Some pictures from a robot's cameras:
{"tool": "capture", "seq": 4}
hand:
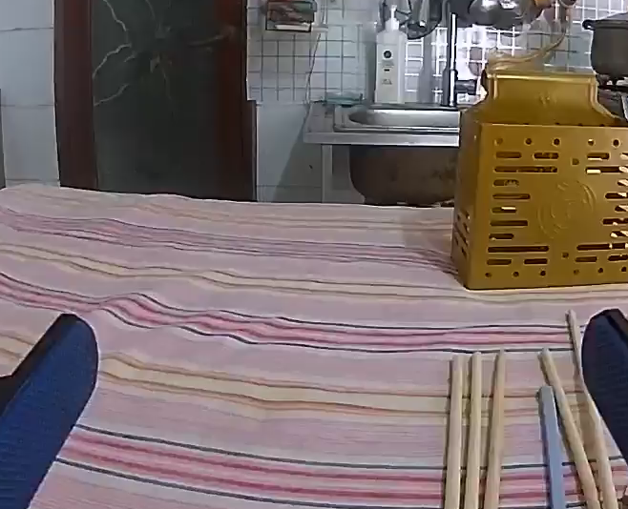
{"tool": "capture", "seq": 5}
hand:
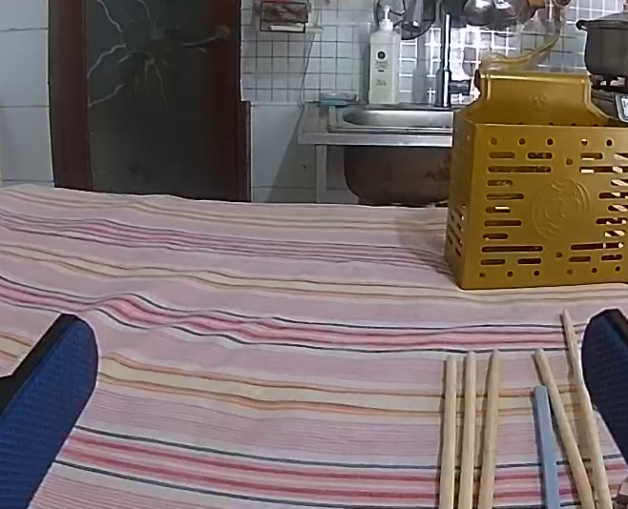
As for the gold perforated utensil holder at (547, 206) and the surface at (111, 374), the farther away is the gold perforated utensil holder at (547, 206).
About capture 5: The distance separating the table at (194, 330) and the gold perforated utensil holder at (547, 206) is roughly 27.5 centimetres.
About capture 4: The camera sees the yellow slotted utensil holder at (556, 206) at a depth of 42.7 centimetres.
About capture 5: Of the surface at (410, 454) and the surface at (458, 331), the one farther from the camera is the surface at (458, 331).
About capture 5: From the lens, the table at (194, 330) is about 37.6 centimetres away.
